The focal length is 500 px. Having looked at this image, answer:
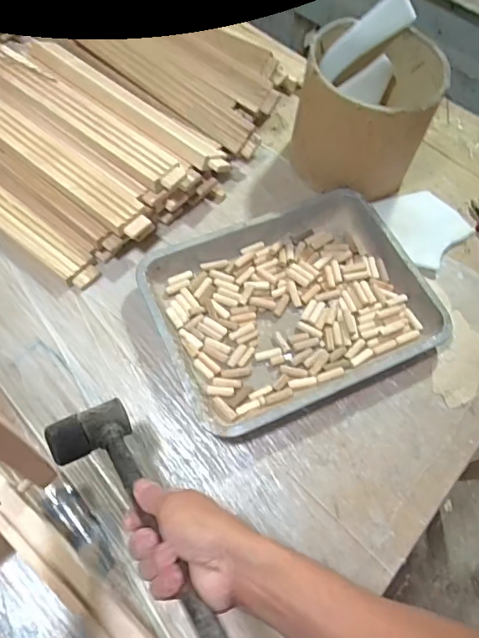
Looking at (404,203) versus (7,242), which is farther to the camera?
(404,203)

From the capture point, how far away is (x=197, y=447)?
64.5 cm

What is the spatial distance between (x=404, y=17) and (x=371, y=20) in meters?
0.048

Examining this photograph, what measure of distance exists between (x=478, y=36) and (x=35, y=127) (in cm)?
91.1

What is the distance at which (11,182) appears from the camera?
765mm

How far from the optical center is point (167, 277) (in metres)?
0.737

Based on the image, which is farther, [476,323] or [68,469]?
[476,323]

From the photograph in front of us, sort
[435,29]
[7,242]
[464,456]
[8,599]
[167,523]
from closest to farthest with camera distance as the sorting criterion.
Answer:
[167,523]
[8,599]
[464,456]
[7,242]
[435,29]

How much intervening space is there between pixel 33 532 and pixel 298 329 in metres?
0.420

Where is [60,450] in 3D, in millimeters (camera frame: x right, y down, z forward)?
(-186, 137, 517)

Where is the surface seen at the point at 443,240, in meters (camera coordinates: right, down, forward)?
(0.330, -0.127, 0.802)

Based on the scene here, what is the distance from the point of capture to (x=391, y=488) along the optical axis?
643 millimetres

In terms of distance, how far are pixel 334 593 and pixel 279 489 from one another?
0.259m

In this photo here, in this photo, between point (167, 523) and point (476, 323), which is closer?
point (167, 523)

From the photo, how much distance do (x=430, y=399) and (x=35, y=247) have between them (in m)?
0.615

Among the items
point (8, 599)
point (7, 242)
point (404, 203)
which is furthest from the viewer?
point (404, 203)

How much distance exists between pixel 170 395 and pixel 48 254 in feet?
0.923

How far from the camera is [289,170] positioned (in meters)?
0.855

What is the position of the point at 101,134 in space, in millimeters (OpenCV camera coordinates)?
(-212, -284, 762)

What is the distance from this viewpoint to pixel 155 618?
561 mm

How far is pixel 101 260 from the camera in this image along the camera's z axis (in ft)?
2.470

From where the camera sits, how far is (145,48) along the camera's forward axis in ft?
2.856

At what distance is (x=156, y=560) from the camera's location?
417mm
